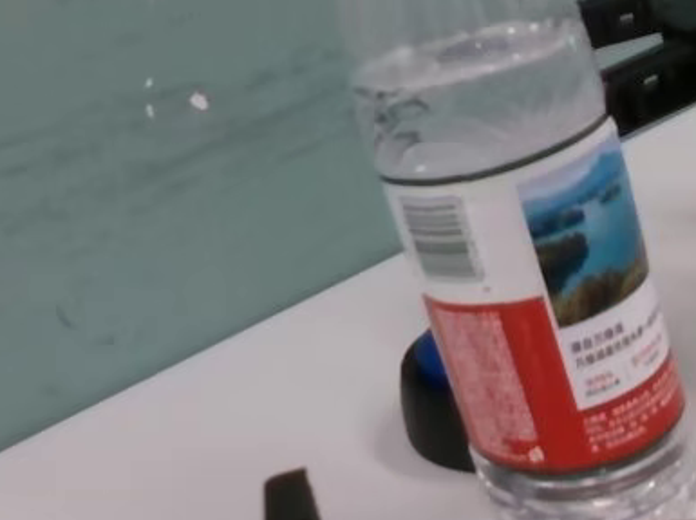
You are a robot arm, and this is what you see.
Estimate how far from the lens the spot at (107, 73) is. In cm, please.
52.9 centimetres
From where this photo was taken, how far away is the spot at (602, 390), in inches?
11.7 inches
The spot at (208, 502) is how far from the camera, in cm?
42.4 centimetres
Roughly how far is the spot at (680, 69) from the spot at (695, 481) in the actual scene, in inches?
5.1 inches
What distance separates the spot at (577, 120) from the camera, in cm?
28.2 centimetres
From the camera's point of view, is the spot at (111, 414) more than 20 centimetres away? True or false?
true
